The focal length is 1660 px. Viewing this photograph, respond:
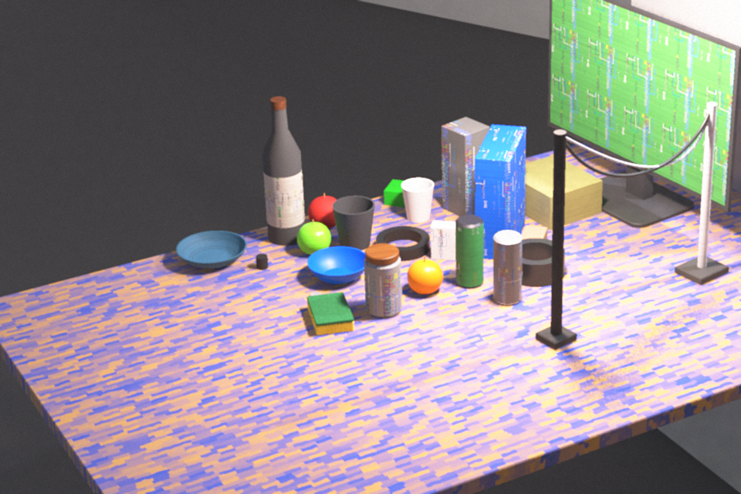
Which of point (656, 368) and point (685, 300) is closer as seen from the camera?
point (656, 368)

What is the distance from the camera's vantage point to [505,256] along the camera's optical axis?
3.046m

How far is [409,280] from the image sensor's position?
3128 mm

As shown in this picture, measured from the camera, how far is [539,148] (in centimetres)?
548.5

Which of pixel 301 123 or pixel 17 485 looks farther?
pixel 301 123

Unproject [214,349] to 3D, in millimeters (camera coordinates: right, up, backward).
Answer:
(-281, -184, -2991)

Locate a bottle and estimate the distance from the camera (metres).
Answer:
[282,180], 3.276 metres

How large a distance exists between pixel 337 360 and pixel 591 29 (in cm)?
95.2

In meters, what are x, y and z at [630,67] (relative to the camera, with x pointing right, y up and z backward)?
(0.522, 0.361, -3.349)

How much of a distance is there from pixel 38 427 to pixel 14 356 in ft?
3.767

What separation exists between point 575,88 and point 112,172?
2.303m

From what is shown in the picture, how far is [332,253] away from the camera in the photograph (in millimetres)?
3251

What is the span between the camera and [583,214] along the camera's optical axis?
339.8 cm

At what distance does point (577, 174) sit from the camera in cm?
342.2

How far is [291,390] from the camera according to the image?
285.8 cm

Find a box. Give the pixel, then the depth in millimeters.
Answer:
(576, 193), 3365 millimeters

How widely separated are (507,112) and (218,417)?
10.352 feet

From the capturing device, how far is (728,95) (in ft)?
10.283

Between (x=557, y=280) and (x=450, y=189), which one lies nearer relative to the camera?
(x=557, y=280)
